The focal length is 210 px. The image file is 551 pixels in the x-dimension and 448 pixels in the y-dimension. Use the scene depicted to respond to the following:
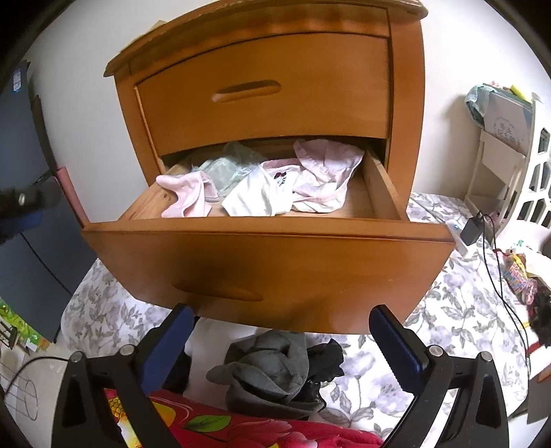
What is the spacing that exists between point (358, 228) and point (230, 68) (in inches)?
10.43

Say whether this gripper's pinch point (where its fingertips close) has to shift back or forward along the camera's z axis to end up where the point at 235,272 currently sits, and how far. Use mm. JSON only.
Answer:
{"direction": "forward", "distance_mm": 34}

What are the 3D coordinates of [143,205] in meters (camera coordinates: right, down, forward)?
(-0.215, -0.058, 0.281)

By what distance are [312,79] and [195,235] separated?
0.765ft

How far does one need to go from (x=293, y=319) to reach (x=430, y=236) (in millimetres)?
150

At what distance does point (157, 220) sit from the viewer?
0.513ft

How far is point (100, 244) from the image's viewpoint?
18.5 centimetres

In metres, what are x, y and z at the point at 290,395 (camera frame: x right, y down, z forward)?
(0.012, 0.166, 0.186)

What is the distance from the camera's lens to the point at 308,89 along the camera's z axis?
0.216 m

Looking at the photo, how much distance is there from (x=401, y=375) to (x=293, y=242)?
0.096m

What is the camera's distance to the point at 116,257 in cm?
19.5

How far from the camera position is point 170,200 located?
0.351 meters

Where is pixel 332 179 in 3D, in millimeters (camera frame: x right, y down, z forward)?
(81, -96, 304)

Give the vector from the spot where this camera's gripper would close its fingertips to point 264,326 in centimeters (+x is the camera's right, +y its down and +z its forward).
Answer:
(-1.8, 5.9, 10.1)

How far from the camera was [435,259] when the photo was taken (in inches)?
4.58

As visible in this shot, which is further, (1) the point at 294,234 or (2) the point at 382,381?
(2) the point at 382,381

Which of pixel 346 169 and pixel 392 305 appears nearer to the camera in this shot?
pixel 392 305

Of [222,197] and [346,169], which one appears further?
[222,197]

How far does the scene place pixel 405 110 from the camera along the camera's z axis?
197 mm

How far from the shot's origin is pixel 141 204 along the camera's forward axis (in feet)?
0.909

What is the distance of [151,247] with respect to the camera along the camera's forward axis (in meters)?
0.165

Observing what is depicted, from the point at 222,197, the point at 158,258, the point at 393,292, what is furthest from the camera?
the point at 222,197

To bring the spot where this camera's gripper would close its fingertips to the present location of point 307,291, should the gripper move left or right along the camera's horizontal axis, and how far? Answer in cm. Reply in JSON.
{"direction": "right", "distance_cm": 2.1}

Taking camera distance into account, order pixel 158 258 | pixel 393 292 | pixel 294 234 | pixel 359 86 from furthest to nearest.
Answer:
1. pixel 359 86
2. pixel 158 258
3. pixel 393 292
4. pixel 294 234

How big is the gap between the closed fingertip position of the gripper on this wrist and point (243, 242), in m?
0.045

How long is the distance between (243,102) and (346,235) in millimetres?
241

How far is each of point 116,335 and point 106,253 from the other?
11.99 inches
